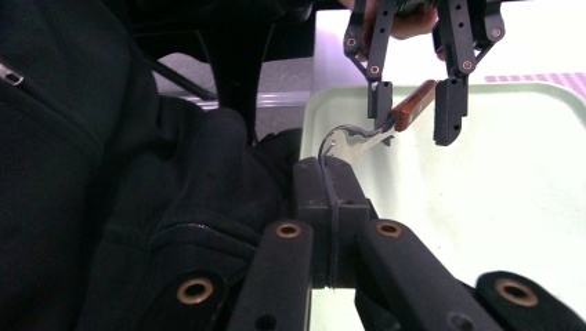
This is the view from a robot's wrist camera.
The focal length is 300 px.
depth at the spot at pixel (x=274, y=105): 163 cm
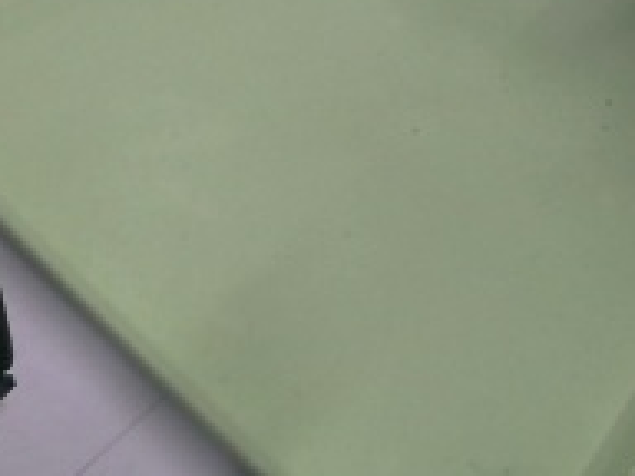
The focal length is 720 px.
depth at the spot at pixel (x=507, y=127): 28 cm
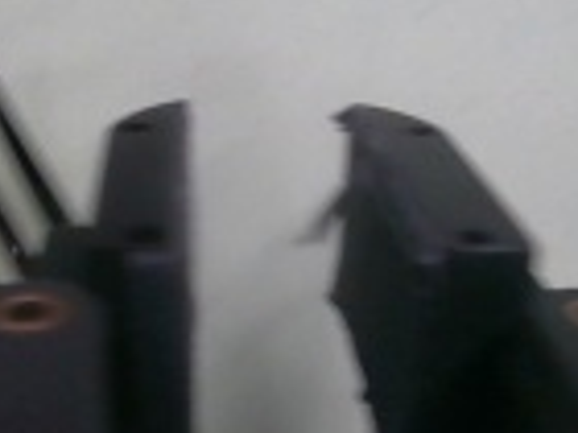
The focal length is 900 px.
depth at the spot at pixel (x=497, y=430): 9 cm
